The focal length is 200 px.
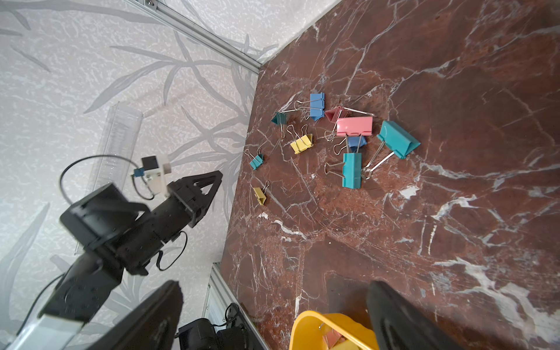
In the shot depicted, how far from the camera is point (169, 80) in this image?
0.64 metres

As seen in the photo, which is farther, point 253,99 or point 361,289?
point 253,99

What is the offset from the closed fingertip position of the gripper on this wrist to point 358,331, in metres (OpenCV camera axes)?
(0.100, 0.120, 0.135)

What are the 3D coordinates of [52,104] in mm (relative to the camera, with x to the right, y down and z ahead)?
(-566, -171, 502)

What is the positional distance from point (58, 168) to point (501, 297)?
0.85 meters

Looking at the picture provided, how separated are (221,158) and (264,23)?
42.7 centimetres

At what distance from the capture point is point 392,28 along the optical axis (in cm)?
31.2

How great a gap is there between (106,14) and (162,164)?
502 mm

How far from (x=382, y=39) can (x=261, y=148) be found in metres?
0.38

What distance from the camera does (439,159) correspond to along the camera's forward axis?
231 mm

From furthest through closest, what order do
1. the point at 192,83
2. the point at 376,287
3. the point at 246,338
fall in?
the point at 192,83 → the point at 246,338 → the point at 376,287

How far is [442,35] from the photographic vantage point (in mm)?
251

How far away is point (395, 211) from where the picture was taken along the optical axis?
0.26 m

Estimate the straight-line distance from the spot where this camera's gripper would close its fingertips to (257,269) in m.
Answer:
0.44

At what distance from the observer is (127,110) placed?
0.56 meters

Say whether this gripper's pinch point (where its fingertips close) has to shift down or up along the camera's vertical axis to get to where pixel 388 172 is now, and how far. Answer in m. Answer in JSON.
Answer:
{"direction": "up", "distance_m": 0.055}

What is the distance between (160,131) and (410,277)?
0.70 metres

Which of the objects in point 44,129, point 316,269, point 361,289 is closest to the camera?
point 361,289

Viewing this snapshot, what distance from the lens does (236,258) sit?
0.60m

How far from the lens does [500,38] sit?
8.11 inches

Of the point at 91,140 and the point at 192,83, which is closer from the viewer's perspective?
the point at 91,140

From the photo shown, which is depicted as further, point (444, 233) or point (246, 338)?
point (246, 338)

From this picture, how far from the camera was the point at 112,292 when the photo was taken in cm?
59.5

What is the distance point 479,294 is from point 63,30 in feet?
3.01

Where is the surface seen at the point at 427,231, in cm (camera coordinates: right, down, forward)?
(17.9, 6.0, 22.7)

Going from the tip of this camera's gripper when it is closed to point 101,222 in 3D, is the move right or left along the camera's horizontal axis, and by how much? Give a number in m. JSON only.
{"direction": "left", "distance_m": 0.239}

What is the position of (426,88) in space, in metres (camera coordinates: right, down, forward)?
(0.199, -0.106, 0.255)
